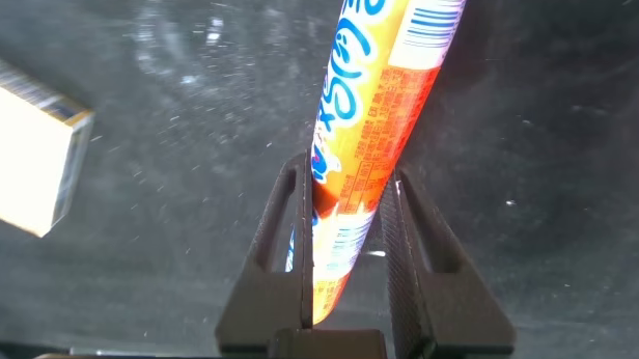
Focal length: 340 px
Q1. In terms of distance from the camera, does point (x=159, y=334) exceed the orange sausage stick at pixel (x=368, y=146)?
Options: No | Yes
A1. Yes

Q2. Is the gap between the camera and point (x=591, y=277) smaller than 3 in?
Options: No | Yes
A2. No

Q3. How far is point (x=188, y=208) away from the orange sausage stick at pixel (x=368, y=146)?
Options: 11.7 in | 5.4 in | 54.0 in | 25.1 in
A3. 5.4 in

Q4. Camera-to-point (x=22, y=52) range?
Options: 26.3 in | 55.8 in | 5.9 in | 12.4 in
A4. 5.9 in

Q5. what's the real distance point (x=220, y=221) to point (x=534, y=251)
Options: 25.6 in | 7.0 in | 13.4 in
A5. 7.0 in

